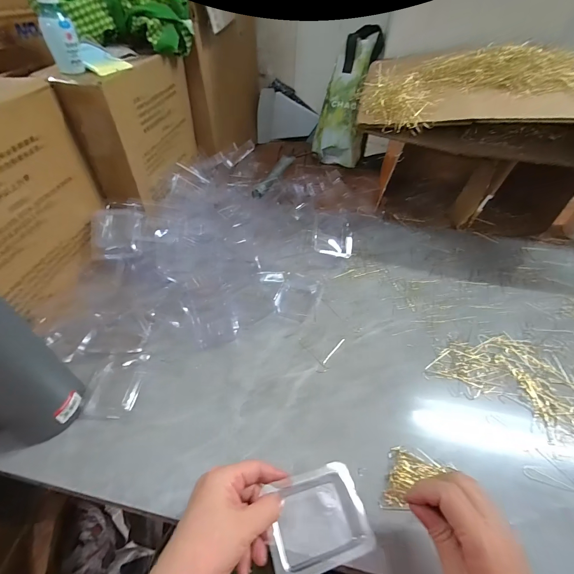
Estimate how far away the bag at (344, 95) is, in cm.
79.9
